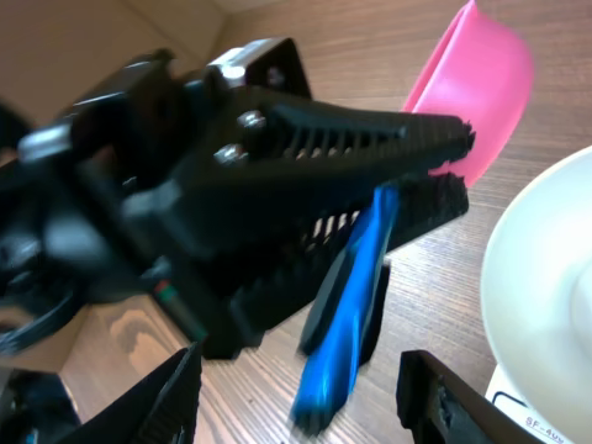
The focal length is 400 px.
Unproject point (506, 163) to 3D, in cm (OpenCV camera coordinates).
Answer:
(18.5, -5.1, 34.5)

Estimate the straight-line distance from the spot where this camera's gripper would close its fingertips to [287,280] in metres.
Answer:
0.031

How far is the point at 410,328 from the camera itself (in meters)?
0.353

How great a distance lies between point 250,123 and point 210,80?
0.089 ft

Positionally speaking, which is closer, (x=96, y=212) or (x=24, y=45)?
(x=96, y=212)

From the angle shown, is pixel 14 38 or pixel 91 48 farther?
pixel 91 48

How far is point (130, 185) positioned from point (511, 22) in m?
0.421

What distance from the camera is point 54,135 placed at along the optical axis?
9.6cm

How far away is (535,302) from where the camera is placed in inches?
9.78

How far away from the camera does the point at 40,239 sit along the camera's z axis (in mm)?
133

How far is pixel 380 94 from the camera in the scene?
0.470 meters

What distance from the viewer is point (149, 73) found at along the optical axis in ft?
0.393

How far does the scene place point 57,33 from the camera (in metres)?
0.644

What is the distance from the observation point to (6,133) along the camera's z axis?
148 millimetres

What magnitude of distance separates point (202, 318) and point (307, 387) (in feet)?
0.189

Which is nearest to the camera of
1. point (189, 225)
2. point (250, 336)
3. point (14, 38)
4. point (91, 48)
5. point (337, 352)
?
point (337, 352)

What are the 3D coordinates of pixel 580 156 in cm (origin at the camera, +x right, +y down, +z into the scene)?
(15.6, -3.6, 21.3)

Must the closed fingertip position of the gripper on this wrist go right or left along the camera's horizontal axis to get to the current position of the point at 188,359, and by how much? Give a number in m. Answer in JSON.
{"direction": "left", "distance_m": 0.025}

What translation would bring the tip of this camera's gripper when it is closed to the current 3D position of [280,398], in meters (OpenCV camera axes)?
(-0.018, 0.151, 0.325)

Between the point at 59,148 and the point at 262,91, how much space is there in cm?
6.3

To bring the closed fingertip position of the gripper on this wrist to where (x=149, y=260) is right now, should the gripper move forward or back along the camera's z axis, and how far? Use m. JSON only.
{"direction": "forward", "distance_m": 0.022}

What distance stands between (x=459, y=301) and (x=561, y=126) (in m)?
0.169

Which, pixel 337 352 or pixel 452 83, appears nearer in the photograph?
pixel 337 352

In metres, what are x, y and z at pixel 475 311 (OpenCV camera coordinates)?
(0.146, 0.073, 0.322)

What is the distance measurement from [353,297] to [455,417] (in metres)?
0.030

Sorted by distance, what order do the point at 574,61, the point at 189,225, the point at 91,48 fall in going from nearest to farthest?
1. the point at 189,225
2. the point at 574,61
3. the point at 91,48

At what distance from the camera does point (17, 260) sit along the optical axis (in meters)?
0.137
